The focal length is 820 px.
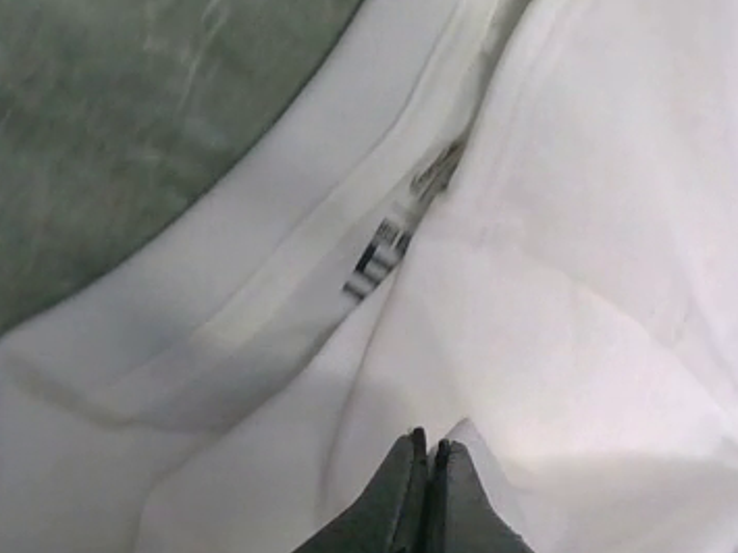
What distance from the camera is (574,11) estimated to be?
0.195 m

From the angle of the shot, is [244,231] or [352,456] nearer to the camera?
[244,231]

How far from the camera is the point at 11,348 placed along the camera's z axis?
169mm

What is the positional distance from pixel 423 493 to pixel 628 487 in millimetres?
168

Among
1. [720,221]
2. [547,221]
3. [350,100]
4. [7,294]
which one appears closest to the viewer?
[7,294]

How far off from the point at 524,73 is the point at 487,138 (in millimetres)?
18

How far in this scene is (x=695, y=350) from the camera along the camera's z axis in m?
0.254

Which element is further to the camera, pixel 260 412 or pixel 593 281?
pixel 593 281

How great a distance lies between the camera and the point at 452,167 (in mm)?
207

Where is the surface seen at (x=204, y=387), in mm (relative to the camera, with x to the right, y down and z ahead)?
(-38, 26, 194)

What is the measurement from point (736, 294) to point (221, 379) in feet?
0.556

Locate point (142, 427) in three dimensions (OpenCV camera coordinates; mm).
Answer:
(-51, 34, 189)

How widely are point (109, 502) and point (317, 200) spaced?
83mm

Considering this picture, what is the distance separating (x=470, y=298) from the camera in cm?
21.3

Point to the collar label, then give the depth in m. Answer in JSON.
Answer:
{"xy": [400, 231], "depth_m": 0.206}

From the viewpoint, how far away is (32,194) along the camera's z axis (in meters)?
0.166

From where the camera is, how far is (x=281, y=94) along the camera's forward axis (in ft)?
0.601

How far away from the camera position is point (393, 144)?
19.8 cm
